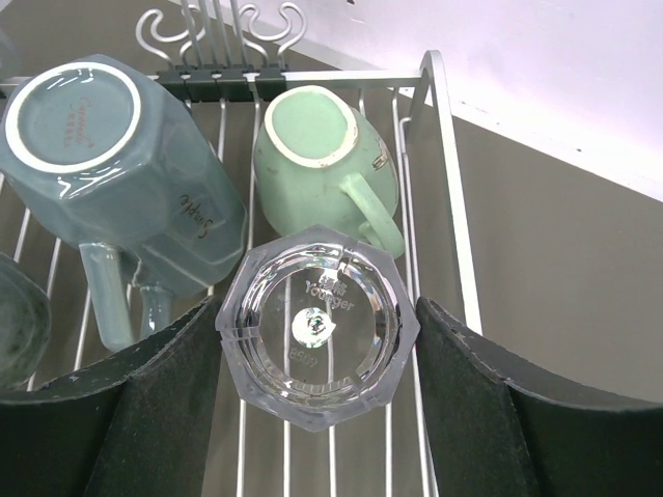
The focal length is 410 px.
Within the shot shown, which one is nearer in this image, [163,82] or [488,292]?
[163,82]

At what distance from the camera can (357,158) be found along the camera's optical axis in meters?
0.20

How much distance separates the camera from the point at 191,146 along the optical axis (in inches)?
6.40

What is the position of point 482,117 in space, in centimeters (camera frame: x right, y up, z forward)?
(12.5, 10.8, 33.6)

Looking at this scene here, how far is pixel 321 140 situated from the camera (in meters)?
0.19

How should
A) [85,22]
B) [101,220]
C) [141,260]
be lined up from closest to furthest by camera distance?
[101,220] → [141,260] → [85,22]

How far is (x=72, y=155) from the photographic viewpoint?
14.0 cm

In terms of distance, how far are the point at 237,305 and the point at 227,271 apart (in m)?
0.11

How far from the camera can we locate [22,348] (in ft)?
0.64

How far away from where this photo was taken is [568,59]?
0.912 feet

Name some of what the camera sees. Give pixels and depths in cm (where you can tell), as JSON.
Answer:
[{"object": "silver wire dish rack", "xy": [453, 187]}, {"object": "upturned mint-green mug", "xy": [322, 156], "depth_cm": 19.2}, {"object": "clear octagonal glass", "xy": [316, 324]}]

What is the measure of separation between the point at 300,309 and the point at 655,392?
0.26 m

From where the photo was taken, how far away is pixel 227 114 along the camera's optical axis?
29.6 cm

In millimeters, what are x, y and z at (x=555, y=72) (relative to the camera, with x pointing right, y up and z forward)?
(161, 127, 290)

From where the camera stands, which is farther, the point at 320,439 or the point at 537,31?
the point at 537,31

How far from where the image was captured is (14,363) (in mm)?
192

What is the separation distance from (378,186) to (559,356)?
0.572 ft
